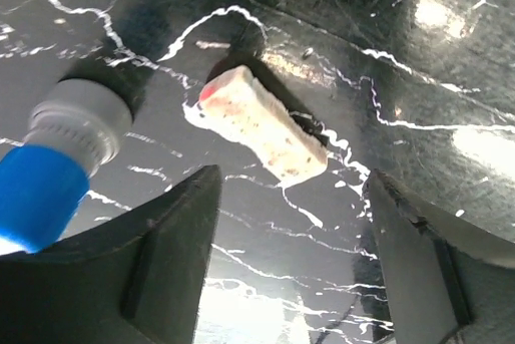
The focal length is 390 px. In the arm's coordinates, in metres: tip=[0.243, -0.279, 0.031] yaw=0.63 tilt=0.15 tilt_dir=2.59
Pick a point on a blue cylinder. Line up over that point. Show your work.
Blue cylinder: at (30, 197)
Spot straight below the gripper: (296, 160)
Gap right in the image ≈ -0.076 m
Gap up in the image ≈ 0.020 m (measured parallel to the ground, though from here the point appears below the landing spot)
Image right, in the arm's axes = (cos(yaw), sin(yaw)) = (cos(0.63), sin(0.63)) = (0.808, 0.589)
Image up, in the arm's axes = (-sin(yaw), cos(yaw)) = (-0.589, 0.808)
Move = gap right * image right + gap up * image up = -0.076 * (0.808, 0.589) + 0.020 * (-0.589, 0.808) = (-0.073, -0.029) m
New position = tip + move = (0.243, -0.279) + (-0.073, -0.029) = (0.170, -0.308) m
Distance to move = sqrt((-0.073)^2 + (-0.029)^2) = 0.079 m
Lined up before moving (within 0.02 m)? 0.079 >= 0.02, so no
